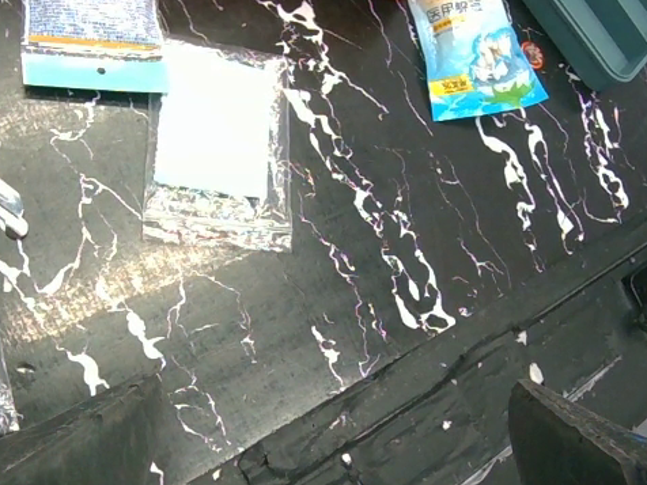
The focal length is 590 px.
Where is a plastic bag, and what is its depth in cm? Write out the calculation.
Location: (218, 203)
Edge pixels: (151, 141), (287, 149)
Apparent size = √((287 − 151)² + (149 − 141)²) = 136 px
True size ≈ 8.5 cm
Depth = focal length × true size ÷ apparent size = 590 × 8.5 ÷ 136 = 36.9 cm
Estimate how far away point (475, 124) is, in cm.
45.9
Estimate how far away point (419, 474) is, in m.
0.384
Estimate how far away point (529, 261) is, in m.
0.457
